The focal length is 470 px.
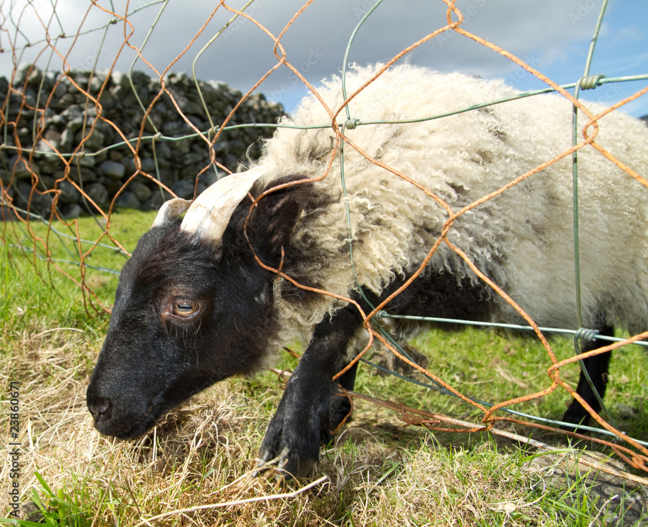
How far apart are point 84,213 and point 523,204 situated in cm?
1163

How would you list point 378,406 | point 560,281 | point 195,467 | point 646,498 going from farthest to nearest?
point 378,406 → point 560,281 → point 195,467 → point 646,498

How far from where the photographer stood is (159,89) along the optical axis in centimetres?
1364

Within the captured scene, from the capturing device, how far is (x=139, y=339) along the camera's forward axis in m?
1.76

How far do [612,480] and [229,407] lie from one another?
1.54 metres

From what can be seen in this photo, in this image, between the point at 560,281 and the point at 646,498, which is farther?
the point at 560,281

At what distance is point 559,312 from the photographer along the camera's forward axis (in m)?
2.26

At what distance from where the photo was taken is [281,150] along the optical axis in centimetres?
215

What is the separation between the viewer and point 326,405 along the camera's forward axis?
70.7 inches

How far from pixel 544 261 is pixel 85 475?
1.96 meters

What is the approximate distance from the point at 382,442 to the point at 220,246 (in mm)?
1215

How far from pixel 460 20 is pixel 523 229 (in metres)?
1.06

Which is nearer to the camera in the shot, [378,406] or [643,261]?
[643,261]

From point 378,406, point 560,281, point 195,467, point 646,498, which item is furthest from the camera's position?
point 378,406

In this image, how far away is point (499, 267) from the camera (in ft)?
6.56

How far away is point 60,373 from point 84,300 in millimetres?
524

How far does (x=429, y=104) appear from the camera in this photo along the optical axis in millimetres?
2004

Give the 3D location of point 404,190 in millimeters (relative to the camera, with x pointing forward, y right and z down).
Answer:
(1905, 325, -294)

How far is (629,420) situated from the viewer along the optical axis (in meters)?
2.80

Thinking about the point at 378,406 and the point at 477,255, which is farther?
the point at 378,406

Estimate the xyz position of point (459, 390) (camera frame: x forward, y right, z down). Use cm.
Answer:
(322, 92, 87)

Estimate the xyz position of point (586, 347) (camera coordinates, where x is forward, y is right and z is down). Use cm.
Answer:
(299, 166, 53)

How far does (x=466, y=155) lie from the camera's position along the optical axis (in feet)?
6.22
